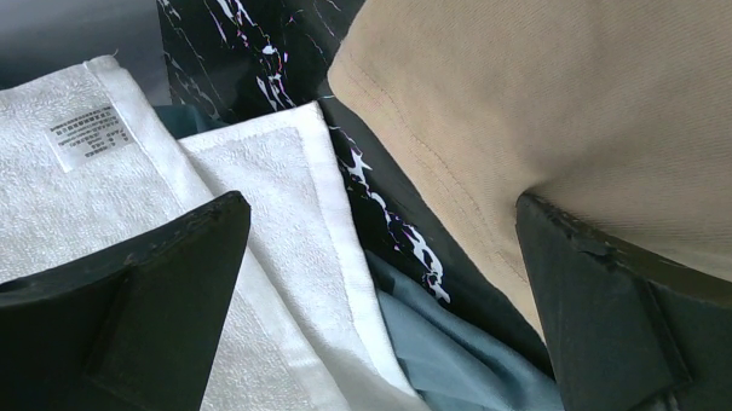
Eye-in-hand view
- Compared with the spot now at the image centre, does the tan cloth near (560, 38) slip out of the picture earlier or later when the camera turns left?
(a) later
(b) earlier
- (b) earlier
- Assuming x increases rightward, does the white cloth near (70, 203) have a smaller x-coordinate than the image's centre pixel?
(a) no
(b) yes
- (b) yes
